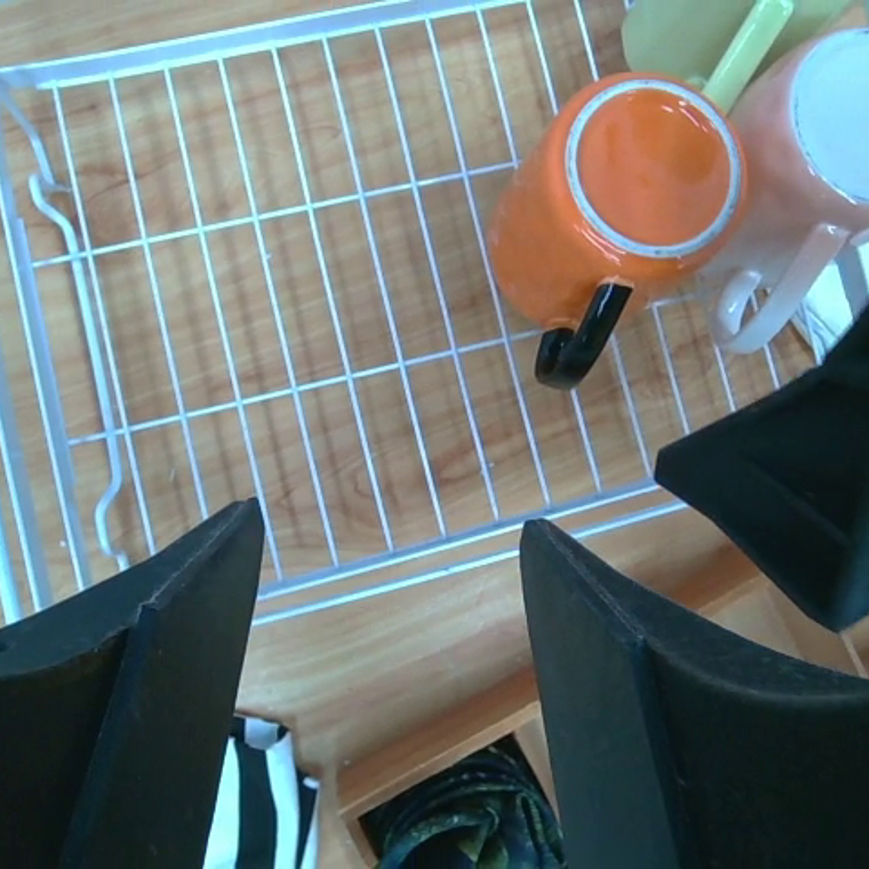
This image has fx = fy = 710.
Input: Figure out whether the orange mug at 627,189 lies left or right of the hand.
A. left B. right
Output: B
Input: What's the distance between the gripper's fingertips and the white-pink mug at 855,136?
A. 25.5 cm B. 51.1 cm
Output: A
Input: How far in front of the end effector tip, along its axis, is the orange mug at 627,189?
A. 16.4 cm B. 31.0 cm C. 8.7 cm D. 58.8 cm
Output: A
Input: Measure how far the pale yellow-green mug at 692,38 is from the gripper's fingertips.
A. 60.2 cm B. 29.3 cm
Output: B
